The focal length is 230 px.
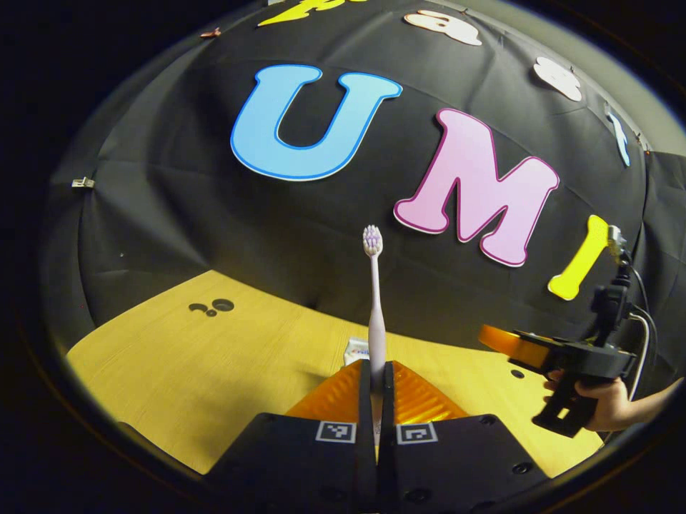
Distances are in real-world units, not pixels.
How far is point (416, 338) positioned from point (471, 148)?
0.547 metres

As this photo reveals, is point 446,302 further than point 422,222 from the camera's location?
Yes

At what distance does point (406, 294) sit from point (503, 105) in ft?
1.898

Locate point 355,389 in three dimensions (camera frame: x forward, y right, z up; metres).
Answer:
(0.094, 0.003, -0.073)

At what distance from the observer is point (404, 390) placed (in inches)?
3.55

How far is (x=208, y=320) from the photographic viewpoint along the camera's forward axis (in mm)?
391

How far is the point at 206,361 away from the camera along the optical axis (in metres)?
0.288

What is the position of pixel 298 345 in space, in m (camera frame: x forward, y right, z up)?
(0.427, -0.096, -0.202)

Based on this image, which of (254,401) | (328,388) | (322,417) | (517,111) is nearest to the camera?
(322,417)

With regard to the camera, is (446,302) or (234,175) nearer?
(234,175)

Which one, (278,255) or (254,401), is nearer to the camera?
(254,401)

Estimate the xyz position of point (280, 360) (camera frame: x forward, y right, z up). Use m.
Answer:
(0.367, -0.121, -0.209)

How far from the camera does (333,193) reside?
1.446ft

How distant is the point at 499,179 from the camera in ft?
1.231

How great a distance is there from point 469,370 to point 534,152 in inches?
25.48

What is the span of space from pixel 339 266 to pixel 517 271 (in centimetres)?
43.8

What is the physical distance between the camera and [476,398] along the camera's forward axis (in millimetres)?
345

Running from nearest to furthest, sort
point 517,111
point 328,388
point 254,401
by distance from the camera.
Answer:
point 328,388 < point 254,401 < point 517,111

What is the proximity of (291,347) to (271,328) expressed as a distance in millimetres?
69

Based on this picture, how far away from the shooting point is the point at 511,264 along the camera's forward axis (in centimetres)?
43.7

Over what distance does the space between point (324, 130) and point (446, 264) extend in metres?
0.412

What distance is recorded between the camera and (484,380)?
418 mm

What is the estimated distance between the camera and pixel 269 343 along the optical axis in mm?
406
